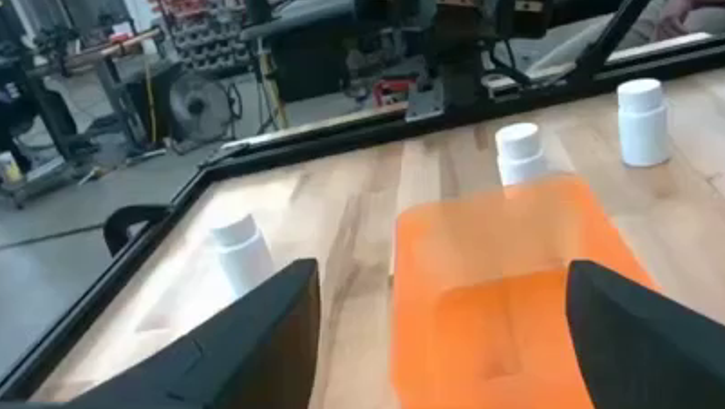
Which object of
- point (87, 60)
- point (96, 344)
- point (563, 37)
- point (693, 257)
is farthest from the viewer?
point (87, 60)

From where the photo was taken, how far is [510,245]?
41.5 centimetres

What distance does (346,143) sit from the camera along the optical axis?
0.789m

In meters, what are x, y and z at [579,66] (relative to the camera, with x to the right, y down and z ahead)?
(0.275, -0.175, 0.721)

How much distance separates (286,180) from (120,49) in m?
3.315

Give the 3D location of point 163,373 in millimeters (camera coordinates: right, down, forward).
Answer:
(-22, 18, 66)

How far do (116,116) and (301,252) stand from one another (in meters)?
3.504

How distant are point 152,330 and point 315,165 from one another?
1.089ft

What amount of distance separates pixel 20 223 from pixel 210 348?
158.19 inches

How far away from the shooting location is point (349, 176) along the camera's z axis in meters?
0.705

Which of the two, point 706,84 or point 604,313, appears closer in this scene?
point 604,313

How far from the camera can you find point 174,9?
3.805m

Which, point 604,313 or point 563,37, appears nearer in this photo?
point 604,313

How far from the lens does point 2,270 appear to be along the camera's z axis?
293.2cm

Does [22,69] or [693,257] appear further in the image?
[22,69]

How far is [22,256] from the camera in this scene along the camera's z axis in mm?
3044

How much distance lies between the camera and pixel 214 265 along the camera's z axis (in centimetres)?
58.4

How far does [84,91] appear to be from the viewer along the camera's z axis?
389.9 centimetres

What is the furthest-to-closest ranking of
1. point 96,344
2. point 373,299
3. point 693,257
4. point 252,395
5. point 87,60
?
point 87,60
point 96,344
point 373,299
point 693,257
point 252,395

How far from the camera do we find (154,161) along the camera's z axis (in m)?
3.978

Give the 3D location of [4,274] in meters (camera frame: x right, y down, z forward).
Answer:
(-1.724, 0.333, 2.907)

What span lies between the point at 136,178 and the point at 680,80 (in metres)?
3.551

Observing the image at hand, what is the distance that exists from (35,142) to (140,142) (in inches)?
29.63
